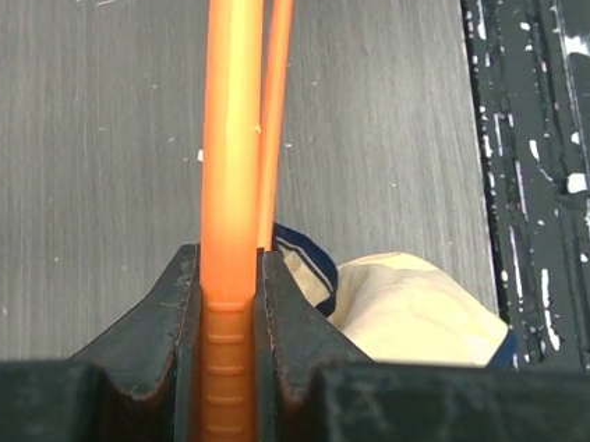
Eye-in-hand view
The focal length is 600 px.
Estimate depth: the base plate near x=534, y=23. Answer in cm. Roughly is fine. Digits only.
43

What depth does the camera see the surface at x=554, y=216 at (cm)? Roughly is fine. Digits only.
41

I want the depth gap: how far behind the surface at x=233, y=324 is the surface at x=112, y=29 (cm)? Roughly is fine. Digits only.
34

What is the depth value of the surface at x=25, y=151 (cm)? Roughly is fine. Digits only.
45

